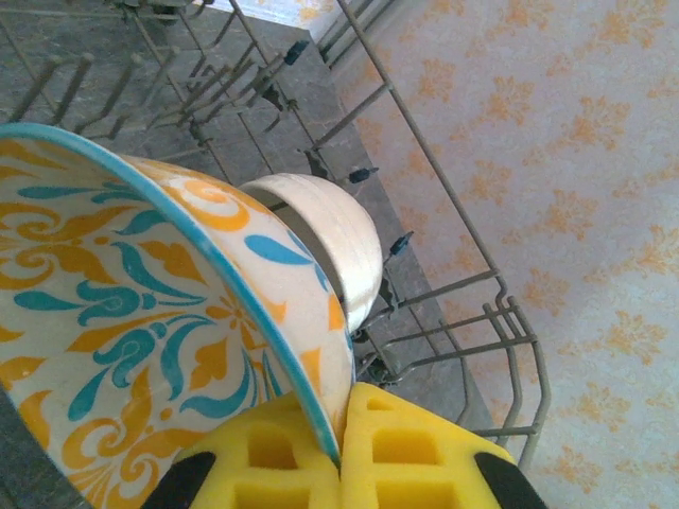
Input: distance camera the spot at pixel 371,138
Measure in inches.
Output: The depth is 23.1 in.
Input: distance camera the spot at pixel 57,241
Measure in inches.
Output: The depth is 4.8 in.
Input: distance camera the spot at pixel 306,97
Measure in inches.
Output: The depth is 19.0 in.
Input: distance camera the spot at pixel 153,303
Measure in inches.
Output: The depth is 5.5 in.
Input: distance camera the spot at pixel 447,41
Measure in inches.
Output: The depth is 19.1 in.
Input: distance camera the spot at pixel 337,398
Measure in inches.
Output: The depth is 2.8 in.
